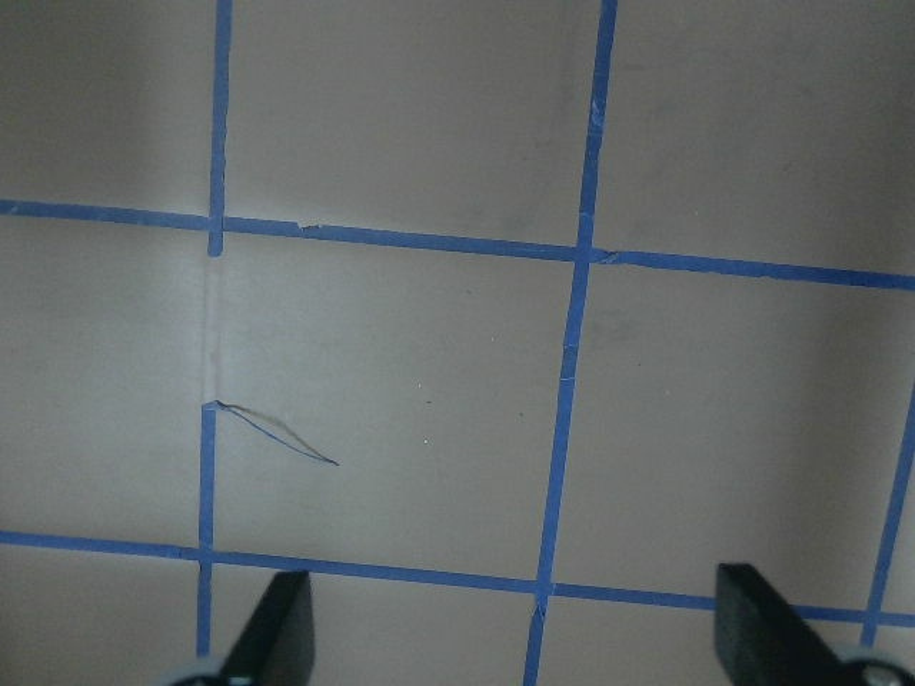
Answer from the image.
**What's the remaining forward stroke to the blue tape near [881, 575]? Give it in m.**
0.299 m

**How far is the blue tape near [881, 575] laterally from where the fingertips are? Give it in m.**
0.288 m to the right

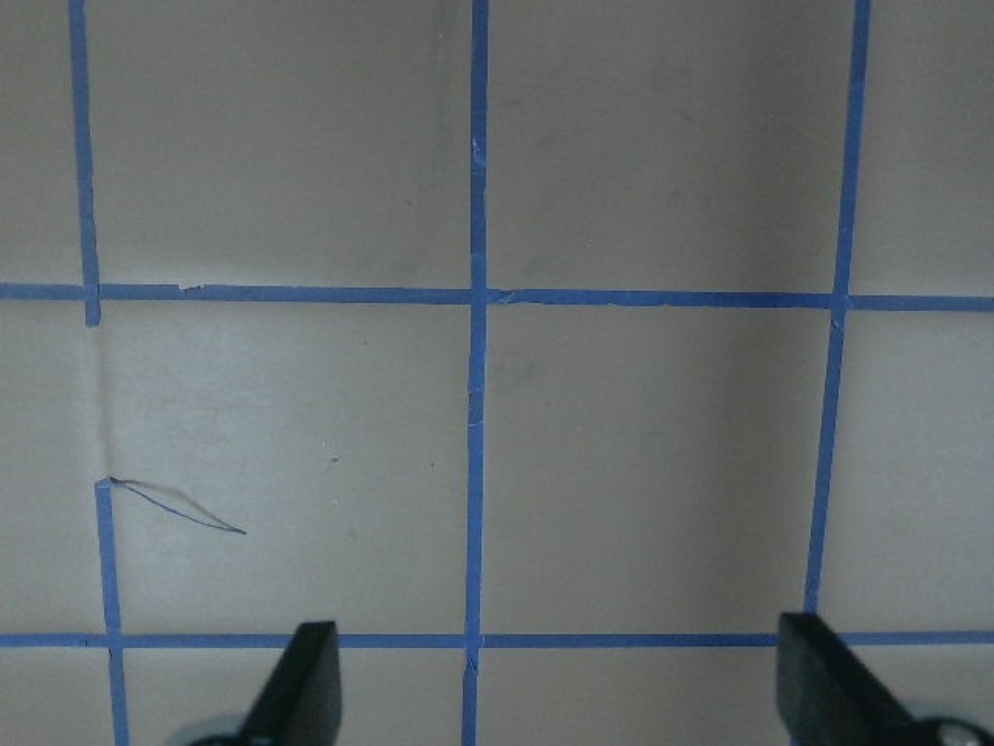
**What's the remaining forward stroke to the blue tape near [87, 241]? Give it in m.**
0.304 m

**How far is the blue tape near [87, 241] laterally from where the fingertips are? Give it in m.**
0.271 m to the left

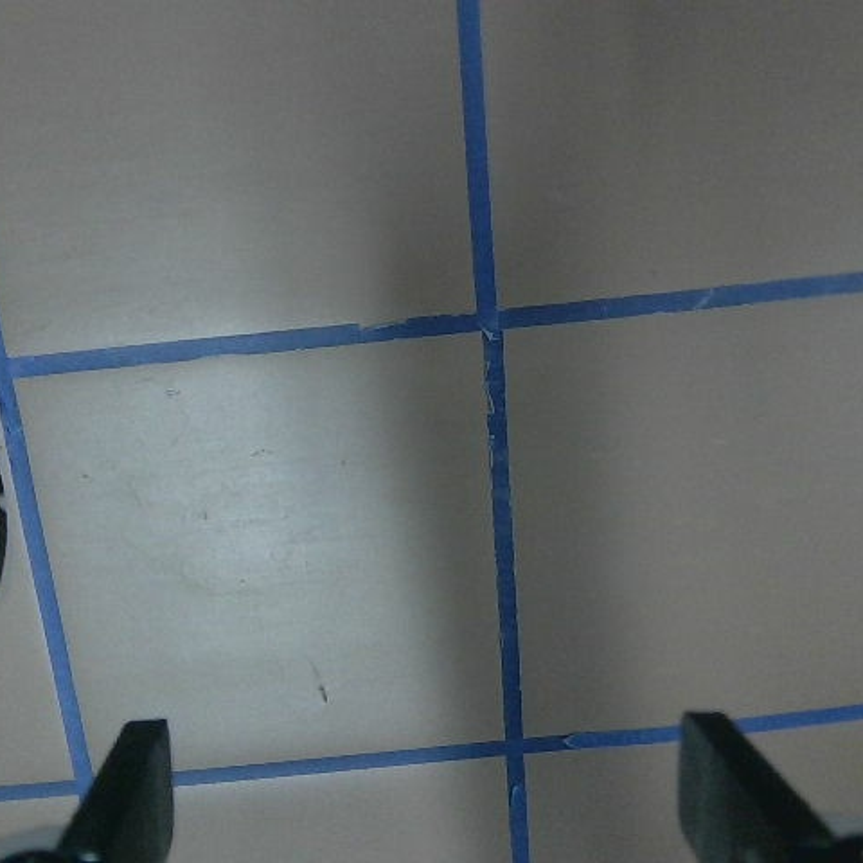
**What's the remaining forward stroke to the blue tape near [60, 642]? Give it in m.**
0.276 m

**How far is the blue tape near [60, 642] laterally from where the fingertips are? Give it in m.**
0.172 m to the left

